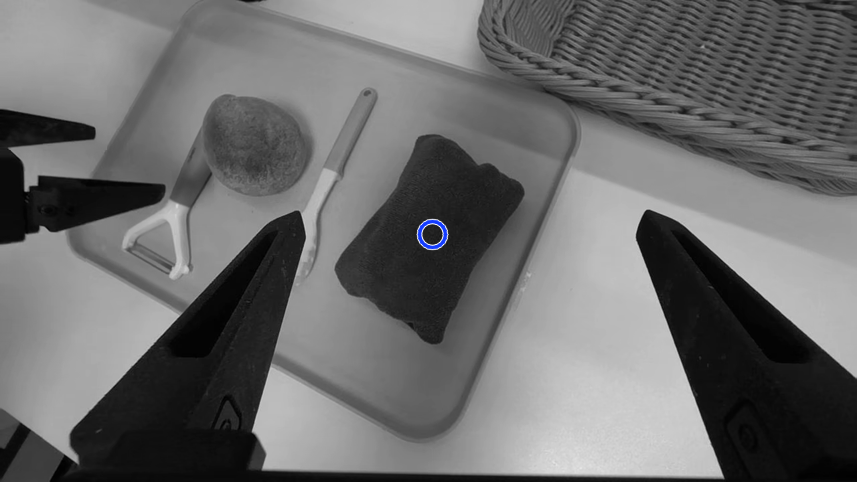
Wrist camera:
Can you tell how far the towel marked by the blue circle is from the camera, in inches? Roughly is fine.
Its depth is about 10 inches.

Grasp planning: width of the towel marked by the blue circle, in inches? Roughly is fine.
Probably around 3 inches.

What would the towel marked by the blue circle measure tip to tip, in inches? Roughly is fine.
Roughly 4 inches.

